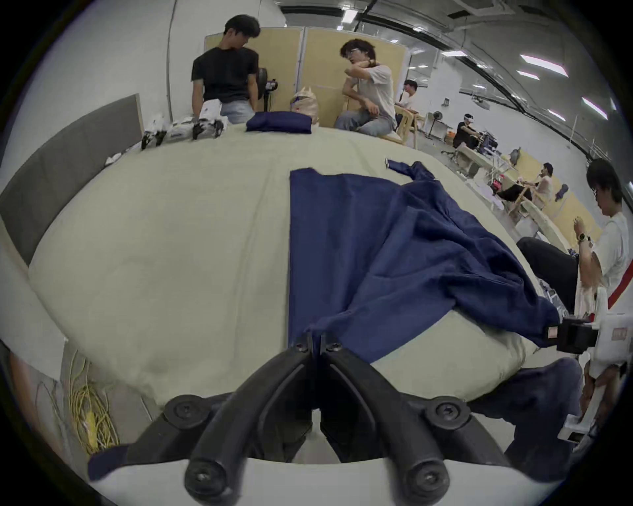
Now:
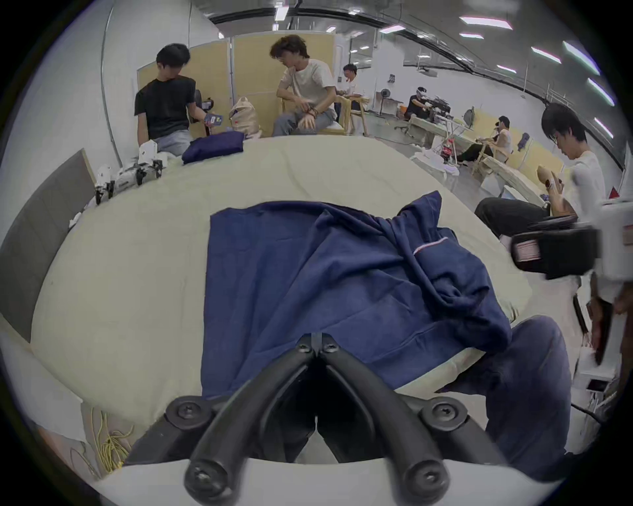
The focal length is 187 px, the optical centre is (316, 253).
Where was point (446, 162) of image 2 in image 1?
[494, 195]
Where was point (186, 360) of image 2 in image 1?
[242, 321]
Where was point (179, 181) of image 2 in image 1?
[242, 144]
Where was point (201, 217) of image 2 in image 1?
[273, 177]
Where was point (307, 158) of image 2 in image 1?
[377, 155]
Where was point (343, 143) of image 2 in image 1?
[405, 151]
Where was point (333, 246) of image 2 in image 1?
[419, 235]
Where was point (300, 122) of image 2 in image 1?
[367, 122]
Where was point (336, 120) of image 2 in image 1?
[395, 130]
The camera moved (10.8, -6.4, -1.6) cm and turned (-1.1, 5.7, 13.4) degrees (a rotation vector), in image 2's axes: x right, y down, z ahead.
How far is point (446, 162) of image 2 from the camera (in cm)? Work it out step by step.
Same point in image 1: (494, 195)
Lens distortion: too large to triangulate
Depth: about 87.8 cm
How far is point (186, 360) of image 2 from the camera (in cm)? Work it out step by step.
Same point in image 1: (242, 321)
Lens distortion: too large to triangulate
Depth: about 20.3 cm
